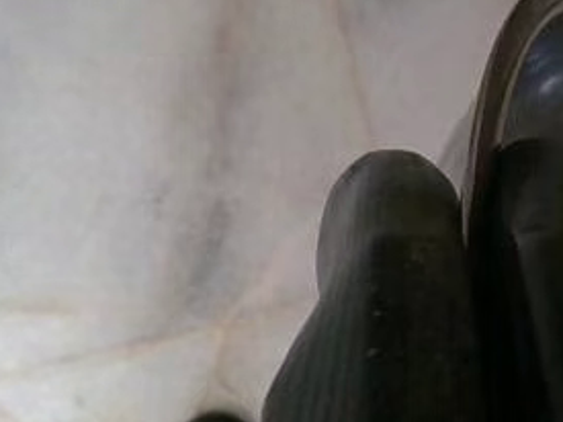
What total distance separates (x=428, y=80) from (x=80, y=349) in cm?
34.8

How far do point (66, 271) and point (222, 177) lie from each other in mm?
135

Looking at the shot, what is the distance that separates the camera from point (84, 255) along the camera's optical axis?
0.662 m

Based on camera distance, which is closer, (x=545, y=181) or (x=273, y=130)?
(x=545, y=181)

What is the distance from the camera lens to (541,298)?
6.6cm

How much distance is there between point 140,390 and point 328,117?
257 mm

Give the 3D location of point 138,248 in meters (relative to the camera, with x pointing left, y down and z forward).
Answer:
(0.108, 0.028, 0.666)

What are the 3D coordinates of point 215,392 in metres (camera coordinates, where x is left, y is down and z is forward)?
(0.048, 0.139, 0.665)

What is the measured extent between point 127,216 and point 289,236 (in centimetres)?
12.6

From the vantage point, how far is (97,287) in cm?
66.2

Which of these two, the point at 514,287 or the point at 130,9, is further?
the point at 130,9

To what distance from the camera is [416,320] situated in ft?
0.210

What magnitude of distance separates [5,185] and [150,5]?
17.7 cm

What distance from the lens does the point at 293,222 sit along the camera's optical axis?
2.219 ft

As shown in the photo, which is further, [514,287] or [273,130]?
[273,130]

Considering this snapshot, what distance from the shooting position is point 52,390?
25.86 inches

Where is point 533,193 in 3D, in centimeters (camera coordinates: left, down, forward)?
(-2.5, -0.2, 8.1)

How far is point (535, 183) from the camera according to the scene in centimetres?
8.4

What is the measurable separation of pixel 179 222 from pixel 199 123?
3.12 inches

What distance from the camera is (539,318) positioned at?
65 mm

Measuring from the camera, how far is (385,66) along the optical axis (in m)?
0.689
